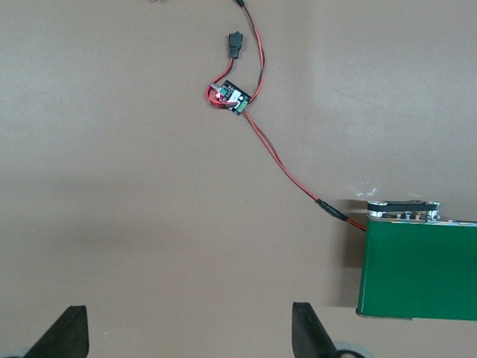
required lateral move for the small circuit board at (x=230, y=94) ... Right
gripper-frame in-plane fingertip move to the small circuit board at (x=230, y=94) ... Right 0.04 m and up 0.16 m
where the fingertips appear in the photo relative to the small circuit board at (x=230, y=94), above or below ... Below
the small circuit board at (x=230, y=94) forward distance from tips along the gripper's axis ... 0.40 m
